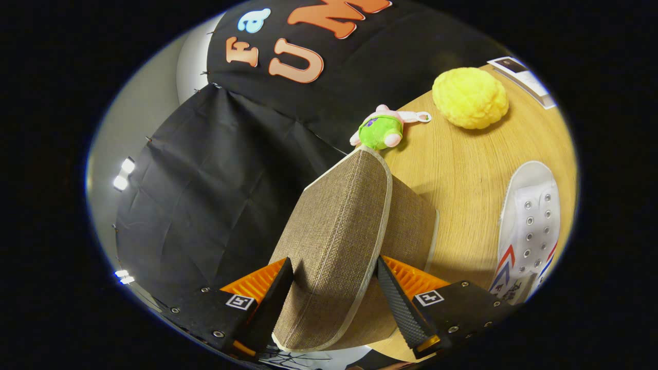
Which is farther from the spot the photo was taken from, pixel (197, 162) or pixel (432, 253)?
pixel (197, 162)
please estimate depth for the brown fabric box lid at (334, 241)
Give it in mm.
about 120 mm
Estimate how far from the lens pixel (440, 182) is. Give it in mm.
about 263 mm
